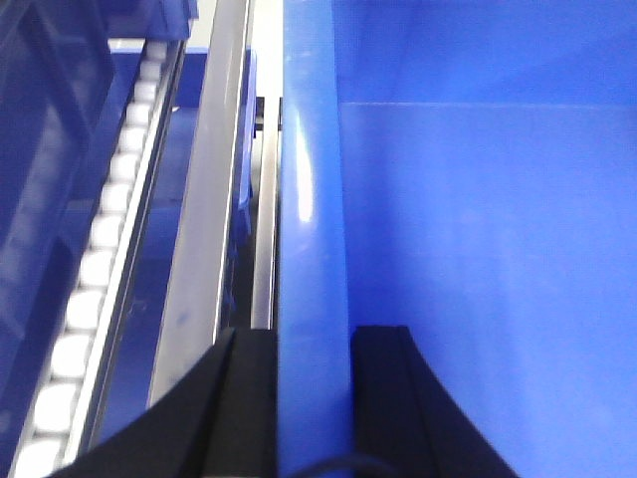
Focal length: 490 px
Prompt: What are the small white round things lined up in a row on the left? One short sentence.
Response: They look like the small white rollers of a roller track.

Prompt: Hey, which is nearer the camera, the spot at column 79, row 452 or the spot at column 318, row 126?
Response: the spot at column 318, row 126

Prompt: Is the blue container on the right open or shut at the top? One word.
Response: Open

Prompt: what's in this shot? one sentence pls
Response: A close-up from a gripper camera of a blue plastic edge between two dark gripper fingers, with a grey metal rail and a row of white rollers to the left.

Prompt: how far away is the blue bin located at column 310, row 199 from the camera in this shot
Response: 12.6 cm

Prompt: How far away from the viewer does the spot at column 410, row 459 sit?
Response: 7.3 cm

